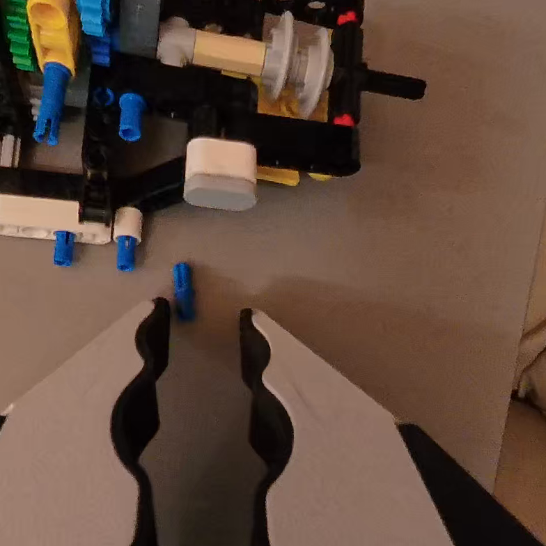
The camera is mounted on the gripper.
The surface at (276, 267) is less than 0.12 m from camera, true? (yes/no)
No.
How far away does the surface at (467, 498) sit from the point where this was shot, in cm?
About 8.0 cm.
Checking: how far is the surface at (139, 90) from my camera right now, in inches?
I'd say 5.0 in.
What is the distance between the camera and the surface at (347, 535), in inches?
That's 2.8 in.
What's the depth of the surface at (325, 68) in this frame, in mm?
It's 134 mm away.
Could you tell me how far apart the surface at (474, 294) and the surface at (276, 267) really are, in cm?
roughly 6.1 cm
